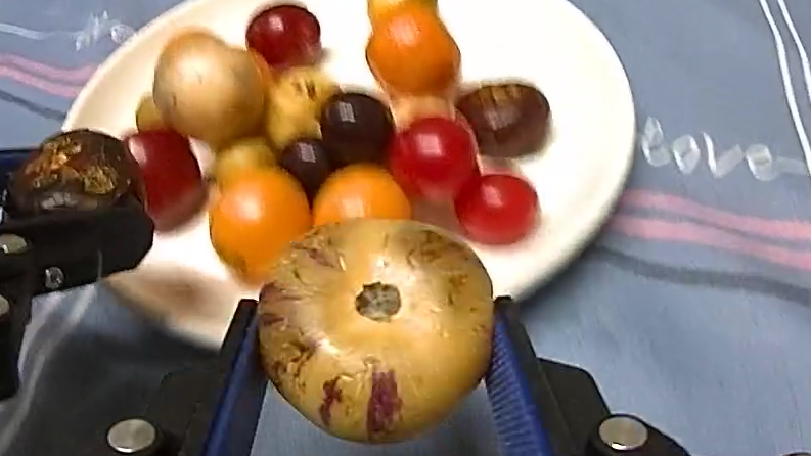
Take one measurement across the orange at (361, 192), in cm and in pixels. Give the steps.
Physical span ~ 3.1 cm
Edges: (316, 196), (402, 189)
Apparent span = sqrt((402 - 316)**2 + (196 - 189)**2) = 86 px
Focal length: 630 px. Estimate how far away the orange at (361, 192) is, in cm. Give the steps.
Depth = focal length * physical span / apparent span = 630 * 3.1 / 86 = 22.7 cm
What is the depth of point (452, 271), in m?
0.113
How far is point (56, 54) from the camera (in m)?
0.389
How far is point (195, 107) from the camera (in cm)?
23.7
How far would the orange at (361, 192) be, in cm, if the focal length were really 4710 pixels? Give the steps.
Depth = focal length * physical span / apparent span = 4710 * 3.1 / 86 = 169.8 cm
